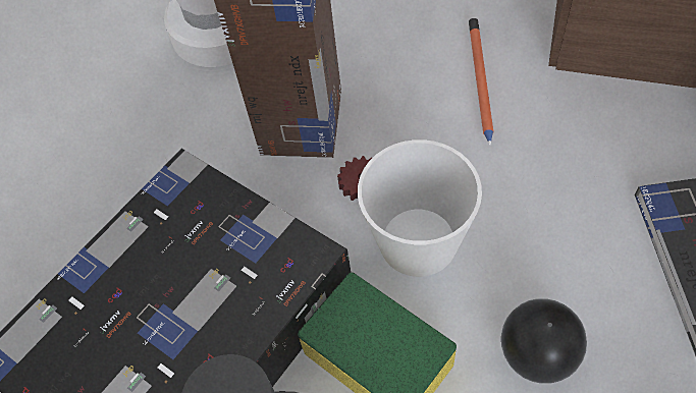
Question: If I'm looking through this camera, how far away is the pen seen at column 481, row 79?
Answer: From where the picture was taken, the pen seen at column 481, row 79 is about 686 millimeters away.

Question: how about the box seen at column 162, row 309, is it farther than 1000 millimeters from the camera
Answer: No

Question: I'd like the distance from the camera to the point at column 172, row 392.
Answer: The distance between the lens and the point at column 172, row 392 is 499 millimeters.

